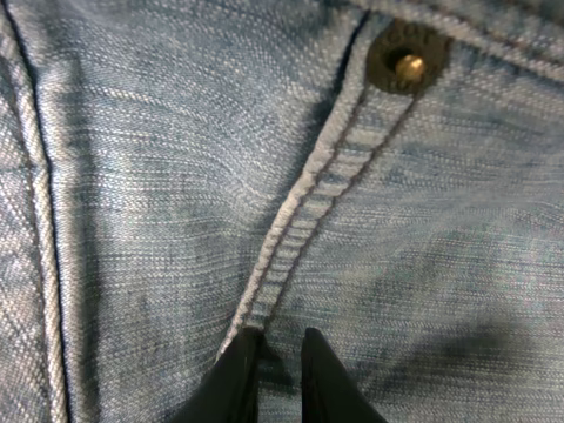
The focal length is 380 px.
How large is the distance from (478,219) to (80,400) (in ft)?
0.470

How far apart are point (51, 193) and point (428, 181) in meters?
0.117

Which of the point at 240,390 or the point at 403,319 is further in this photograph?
the point at 403,319

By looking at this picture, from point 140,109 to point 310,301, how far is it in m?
0.080

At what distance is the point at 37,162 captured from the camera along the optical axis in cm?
11.0

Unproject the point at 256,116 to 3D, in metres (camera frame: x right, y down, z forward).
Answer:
(-0.008, -0.029, 0.118)

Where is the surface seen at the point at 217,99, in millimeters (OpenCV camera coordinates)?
(-20, -35, 118)

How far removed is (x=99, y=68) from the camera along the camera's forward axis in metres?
0.115

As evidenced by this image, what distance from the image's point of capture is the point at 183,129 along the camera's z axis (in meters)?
0.119

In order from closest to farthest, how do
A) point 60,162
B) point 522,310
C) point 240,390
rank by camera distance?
point 240,390 → point 60,162 → point 522,310

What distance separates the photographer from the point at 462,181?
0.129 m

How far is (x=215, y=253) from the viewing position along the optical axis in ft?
0.390

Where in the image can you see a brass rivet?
(407, 61)

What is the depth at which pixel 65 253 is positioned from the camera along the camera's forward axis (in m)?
0.111

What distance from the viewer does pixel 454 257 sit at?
13.4 cm

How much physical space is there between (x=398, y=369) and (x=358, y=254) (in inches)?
1.62

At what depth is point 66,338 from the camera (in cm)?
11.2
